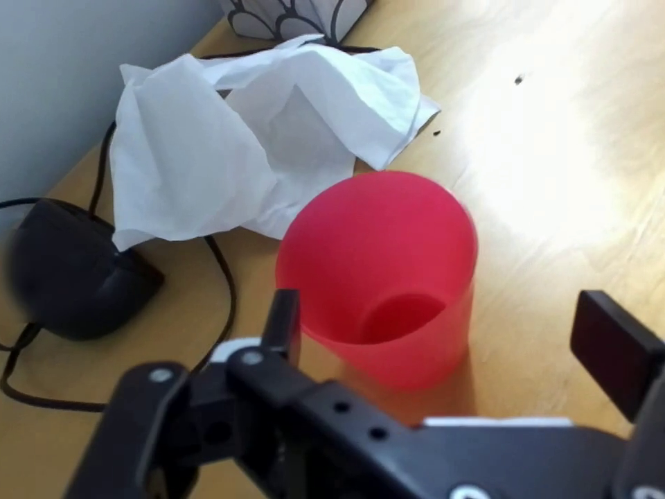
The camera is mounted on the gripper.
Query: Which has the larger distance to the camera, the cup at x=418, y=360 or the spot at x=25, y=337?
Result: the spot at x=25, y=337
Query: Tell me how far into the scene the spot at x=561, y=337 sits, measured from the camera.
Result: ~235 mm
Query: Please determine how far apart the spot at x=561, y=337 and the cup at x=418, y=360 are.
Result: ~80 mm
